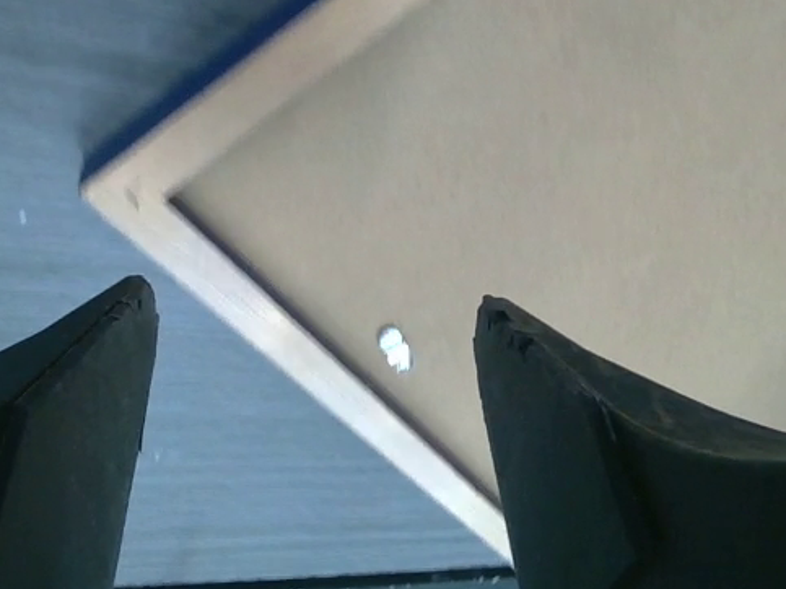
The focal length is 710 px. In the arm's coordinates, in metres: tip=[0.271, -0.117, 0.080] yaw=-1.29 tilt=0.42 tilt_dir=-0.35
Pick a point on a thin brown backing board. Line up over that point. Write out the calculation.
Thin brown backing board: at (674, 137)
Where the gripper would land: (259, 158)
Gap right in the image ≈ 0.144 m
Gap up in the image ≈ -0.007 m, after correcting for the viewing angle (in raw pixels, the point is above the landing spot)
Image right, in the arm's axes = (cos(yaw), sin(yaw)) = (cos(-1.29), sin(-1.29)) = (0.277, -0.961)
Image up, in the arm's axes = (-sin(yaw), cos(yaw)) = (0.961, 0.277)
Move = gap right × image right + gap up × image up = 0.144 × (0.277, -0.961) + (-0.007) × (0.961, 0.277) = (0.033, -0.140) m
Goal = tip + move = (0.271, -0.117) + (0.033, -0.140) = (0.304, -0.257) m
Distance to move = √(0.033² + (-0.140)²) = 0.144 m
Already lined up (within 0.02 m)? 0.144 ≥ 0.02, so no
